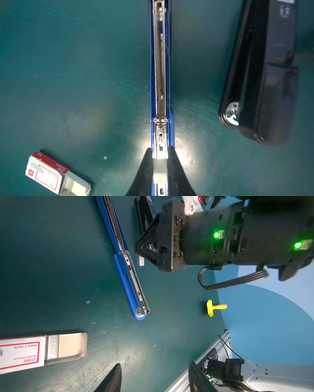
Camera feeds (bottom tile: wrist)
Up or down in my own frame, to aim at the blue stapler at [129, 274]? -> Up
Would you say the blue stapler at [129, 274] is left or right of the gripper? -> Left
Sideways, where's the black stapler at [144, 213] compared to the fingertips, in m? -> Left 0.022m
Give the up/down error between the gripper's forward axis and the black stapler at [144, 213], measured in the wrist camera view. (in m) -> Up 0.150m
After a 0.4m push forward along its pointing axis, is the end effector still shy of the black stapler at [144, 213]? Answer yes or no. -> No
